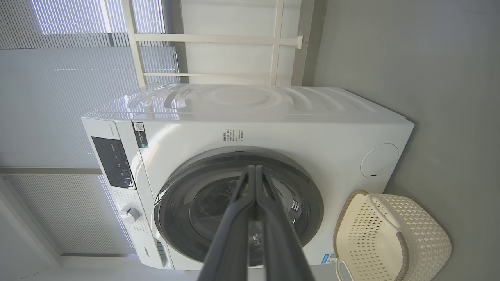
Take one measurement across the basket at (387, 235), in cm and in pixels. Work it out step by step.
True size ≈ 27.6 cm
Edges: (333, 235), (447, 235)
Apparent size = 447 - 333 = 114 px
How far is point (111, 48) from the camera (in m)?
1.018
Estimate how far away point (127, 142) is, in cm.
43.2
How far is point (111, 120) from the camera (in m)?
0.410
